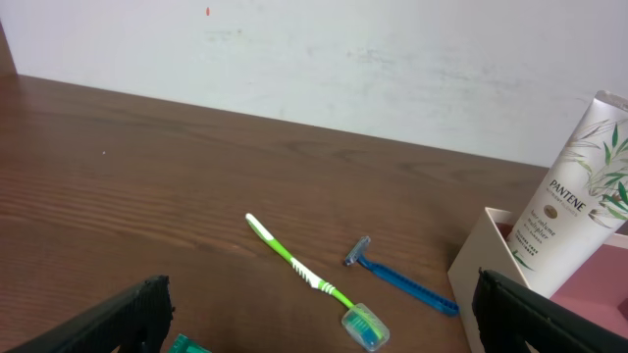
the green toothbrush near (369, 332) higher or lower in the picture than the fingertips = lower
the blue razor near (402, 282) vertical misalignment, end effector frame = down by 0.16 m
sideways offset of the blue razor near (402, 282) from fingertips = right by 0.09 m
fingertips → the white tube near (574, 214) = 0.23 m
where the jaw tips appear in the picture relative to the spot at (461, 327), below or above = above
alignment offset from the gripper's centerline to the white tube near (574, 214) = right by 0.19 m, down by 0.05 m
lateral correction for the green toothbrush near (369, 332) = right
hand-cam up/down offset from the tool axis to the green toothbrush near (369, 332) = down by 0.15 m
